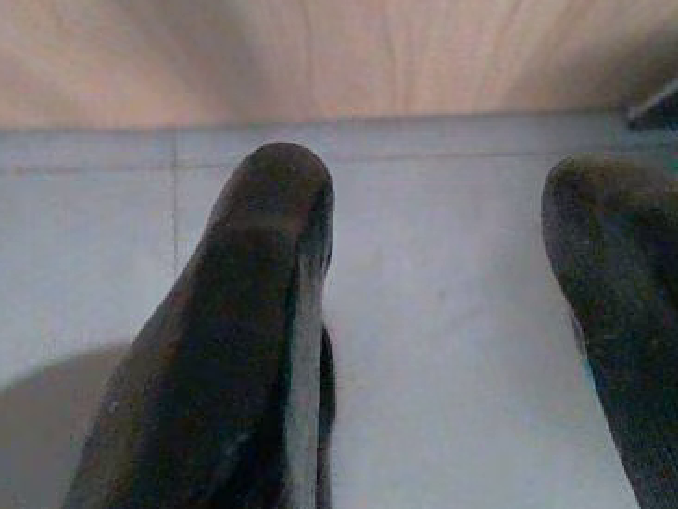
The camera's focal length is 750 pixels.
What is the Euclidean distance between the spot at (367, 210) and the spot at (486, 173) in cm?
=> 10.9 cm
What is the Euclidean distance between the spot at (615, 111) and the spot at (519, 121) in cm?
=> 8.4 cm
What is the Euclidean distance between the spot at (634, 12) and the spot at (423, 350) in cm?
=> 35.8 cm
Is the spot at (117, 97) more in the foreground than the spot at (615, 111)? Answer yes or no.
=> Yes
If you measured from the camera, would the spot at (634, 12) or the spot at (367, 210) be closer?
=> The spot at (634, 12)
